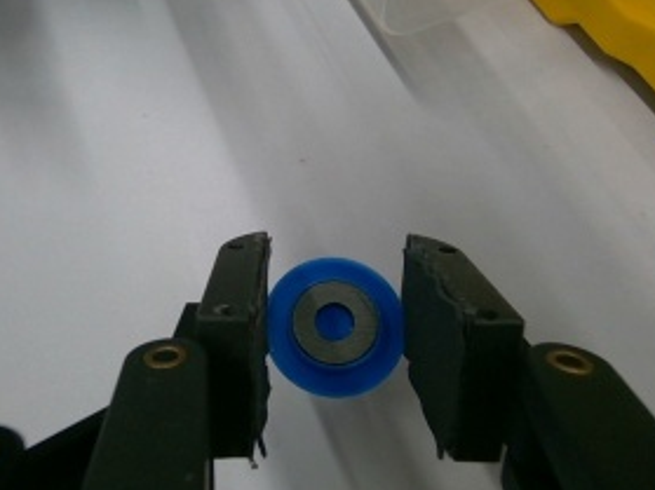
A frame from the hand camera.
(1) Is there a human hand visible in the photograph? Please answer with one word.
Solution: No
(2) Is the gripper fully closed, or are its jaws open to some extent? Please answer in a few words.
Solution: The jaws are partly open.
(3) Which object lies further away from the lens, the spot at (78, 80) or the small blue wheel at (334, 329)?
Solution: The spot at (78, 80).
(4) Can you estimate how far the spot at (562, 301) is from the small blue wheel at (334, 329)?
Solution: 3.5 inches.
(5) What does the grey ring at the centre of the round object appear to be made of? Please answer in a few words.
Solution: It appears to be metal.
